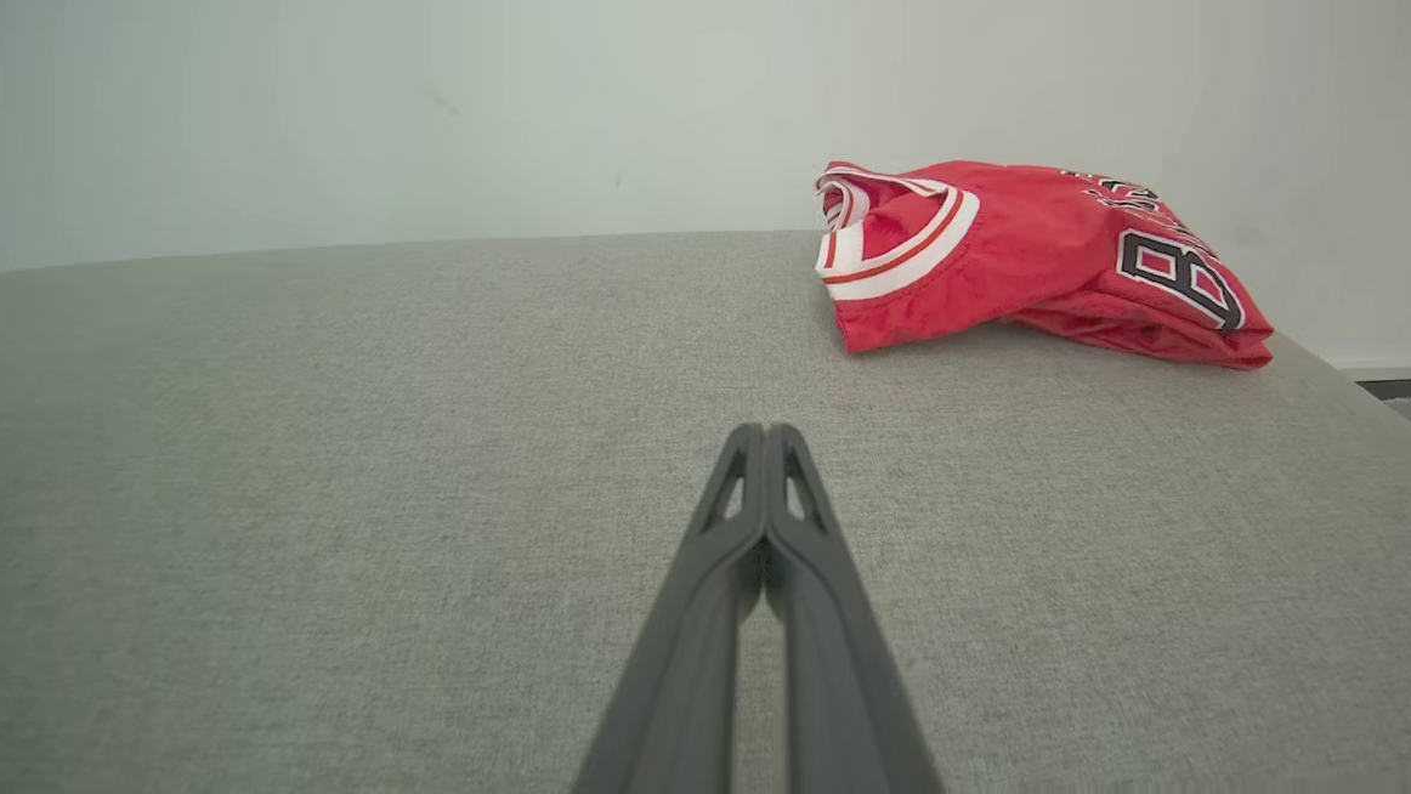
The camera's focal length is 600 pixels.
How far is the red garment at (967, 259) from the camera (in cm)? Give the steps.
Actual size ≈ 19.4 cm
Endpoints: (818, 253), (1231, 270)
Size in the image = √((1231 - 818)² + (270 - 253)²) = 413 px
Distance = focal length · actual size / size in the image = 600 · 19.4 / 413 = 28.2 cm
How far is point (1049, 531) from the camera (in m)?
0.205
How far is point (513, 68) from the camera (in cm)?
54.9
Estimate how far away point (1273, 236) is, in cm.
69.3
